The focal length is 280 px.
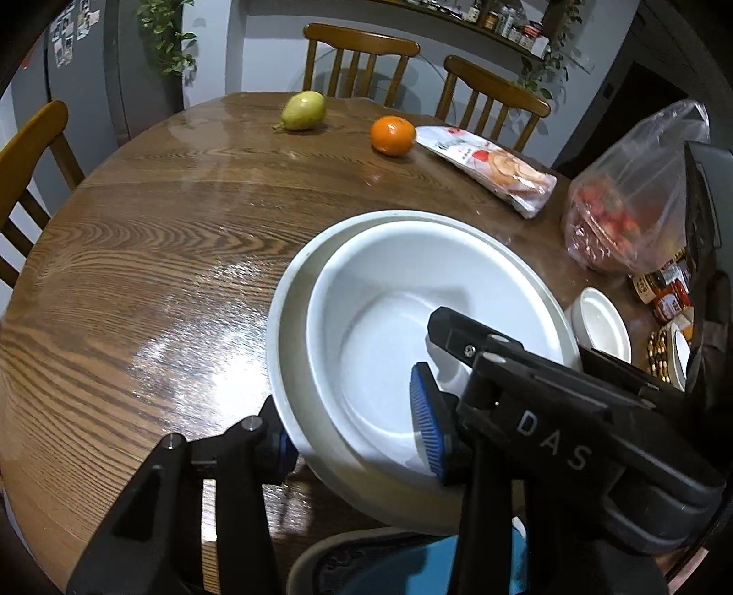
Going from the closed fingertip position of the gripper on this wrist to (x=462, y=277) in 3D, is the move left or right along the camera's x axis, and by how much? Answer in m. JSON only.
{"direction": "right", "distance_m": 0.048}

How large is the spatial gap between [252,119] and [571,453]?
1.563 ft

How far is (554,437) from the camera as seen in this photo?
0.043 m

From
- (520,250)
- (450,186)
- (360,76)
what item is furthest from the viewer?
(360,76)

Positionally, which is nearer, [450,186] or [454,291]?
[454,291]

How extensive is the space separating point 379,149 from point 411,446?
13.17 inches

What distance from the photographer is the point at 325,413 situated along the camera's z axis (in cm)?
7.5

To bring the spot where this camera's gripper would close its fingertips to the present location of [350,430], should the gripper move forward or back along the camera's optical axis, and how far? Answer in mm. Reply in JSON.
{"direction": "back", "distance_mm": 56}

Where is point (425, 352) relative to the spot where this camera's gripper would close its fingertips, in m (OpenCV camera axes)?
(0.028, -0.009, 0.002)

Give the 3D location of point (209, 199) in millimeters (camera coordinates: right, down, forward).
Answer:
(-155, -97, 230)

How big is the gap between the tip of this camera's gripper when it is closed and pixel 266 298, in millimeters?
101

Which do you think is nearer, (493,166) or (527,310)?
(527,310)

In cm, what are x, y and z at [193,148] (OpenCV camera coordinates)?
(-22.8, -19.7, 27.4)

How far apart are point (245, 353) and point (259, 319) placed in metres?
0.026

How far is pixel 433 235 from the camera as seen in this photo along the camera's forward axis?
0.403ft

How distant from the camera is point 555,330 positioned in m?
0.113

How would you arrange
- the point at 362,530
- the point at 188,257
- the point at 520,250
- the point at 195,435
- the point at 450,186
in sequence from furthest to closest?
the point at 450,186 > the point at 520,250 > the point at 188,257 > the point at 195,435 > the point at 362,530

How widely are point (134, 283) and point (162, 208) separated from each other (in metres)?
0.091

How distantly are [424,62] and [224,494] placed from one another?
1419 mm

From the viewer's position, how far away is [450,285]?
0.139m

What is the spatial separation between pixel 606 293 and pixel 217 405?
1.608ft

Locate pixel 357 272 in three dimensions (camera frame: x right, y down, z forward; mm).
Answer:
(-4, -11, 114)

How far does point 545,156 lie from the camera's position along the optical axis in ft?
4.039

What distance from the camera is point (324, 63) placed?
2.915 feet

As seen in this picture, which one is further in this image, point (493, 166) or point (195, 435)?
point (493, 166)

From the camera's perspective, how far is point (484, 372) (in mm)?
63

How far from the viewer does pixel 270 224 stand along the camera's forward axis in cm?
22.9
